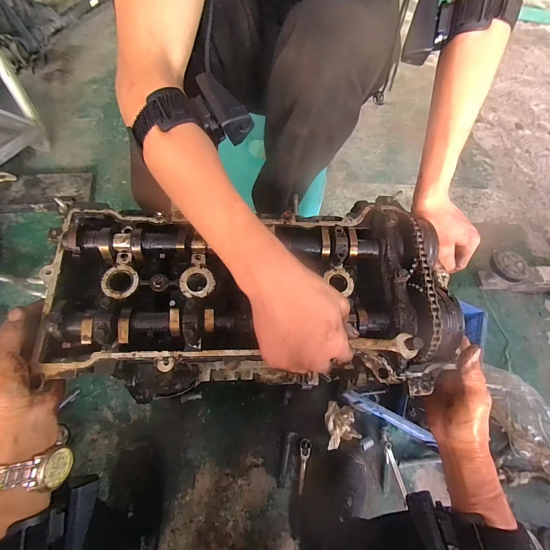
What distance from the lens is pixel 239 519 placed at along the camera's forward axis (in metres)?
0.643

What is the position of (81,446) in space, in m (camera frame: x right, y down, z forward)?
(-0.449, 0.397, 0.661)

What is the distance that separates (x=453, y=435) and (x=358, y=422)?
0.499 m

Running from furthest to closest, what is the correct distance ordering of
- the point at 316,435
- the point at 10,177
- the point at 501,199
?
the point at 501,199, the point at 10,177, the point at 316,435

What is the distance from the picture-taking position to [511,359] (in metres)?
0.902

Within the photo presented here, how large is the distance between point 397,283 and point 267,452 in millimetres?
591

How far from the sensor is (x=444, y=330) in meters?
0.313

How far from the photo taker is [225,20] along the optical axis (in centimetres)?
36.8

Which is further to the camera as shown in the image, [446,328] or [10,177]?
[10,177]

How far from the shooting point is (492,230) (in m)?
1.039

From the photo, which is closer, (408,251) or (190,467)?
(408,251)

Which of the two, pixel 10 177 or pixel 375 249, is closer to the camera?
pixel 375 249

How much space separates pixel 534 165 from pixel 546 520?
1.672m

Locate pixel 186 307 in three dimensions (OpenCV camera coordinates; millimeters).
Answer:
(-94, 35, 304)

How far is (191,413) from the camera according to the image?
735 mm

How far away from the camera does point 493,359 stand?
0.901 metres

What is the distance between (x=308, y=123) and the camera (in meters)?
0.358

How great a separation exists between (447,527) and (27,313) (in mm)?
512

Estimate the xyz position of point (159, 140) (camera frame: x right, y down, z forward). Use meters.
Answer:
(-0.101, -0.117, 0.250)

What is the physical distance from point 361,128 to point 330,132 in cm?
127.9

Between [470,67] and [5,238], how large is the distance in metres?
1.245

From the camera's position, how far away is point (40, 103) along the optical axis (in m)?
1.182

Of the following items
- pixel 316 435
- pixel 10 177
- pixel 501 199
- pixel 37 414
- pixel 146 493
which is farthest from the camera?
pixel 501 199
